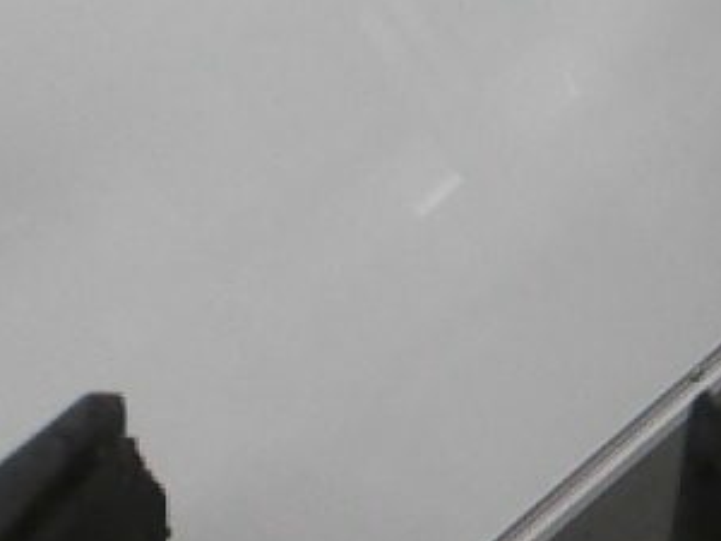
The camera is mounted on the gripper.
| greater camera distance (pixel (169, 352), pixel (474, 462)) | Pixel (474, 462) |
| depth of pixel (695, 215) | 411 mm |
| pixel (674, 429) distance to camera | 452 mm |
| real distance pixel (407, 220) to pixel (674, 429) | 159 mm |
| depth reading for pixel (186, 97) | 317 mm |
| pixel (407, 220) z-depth | 362 mm |
